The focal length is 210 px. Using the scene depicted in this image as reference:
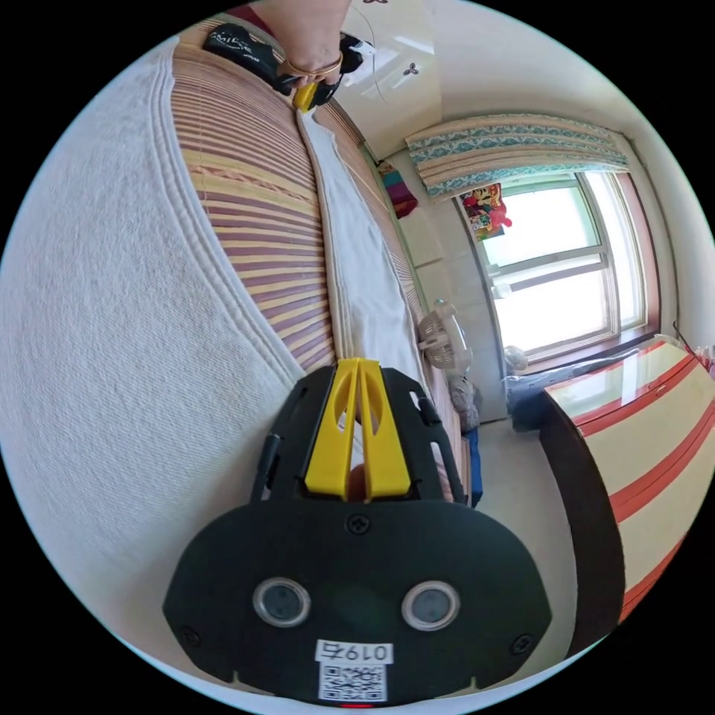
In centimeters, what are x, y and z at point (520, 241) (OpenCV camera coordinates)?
(151.0, -115.7, 144.5)

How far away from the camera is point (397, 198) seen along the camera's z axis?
140.7 cm

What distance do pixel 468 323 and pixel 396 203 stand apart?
1183mm

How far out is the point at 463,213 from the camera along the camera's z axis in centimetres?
132.0

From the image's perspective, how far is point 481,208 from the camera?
132.9cm

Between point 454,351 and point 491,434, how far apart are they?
5.128 ft

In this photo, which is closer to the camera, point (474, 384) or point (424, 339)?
point (424, 339)

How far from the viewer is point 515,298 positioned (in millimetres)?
1679

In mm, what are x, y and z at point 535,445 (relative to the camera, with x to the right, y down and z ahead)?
(1549, 725, 1397)

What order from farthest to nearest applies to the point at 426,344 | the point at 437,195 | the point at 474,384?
the point at 474,384, the point at 437,195, the point at 426,344

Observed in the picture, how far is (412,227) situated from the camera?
1.483m

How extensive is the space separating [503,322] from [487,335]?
381mm

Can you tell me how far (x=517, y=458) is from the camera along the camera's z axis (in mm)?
1394

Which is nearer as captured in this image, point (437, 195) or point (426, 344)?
point (426, 344)

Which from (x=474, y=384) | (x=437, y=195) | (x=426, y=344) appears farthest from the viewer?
(x=474, y=384)

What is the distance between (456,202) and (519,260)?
2.724 feet

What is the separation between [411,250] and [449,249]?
12.46 inches

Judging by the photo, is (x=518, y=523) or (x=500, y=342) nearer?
(x=518, y=523)

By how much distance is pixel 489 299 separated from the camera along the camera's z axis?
1538mm

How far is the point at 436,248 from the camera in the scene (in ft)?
4.922

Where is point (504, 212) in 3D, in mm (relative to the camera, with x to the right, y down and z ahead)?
(1273, -1341, 1308)

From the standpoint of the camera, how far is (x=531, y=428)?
57.46 inches

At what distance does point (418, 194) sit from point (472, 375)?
1.655 meters
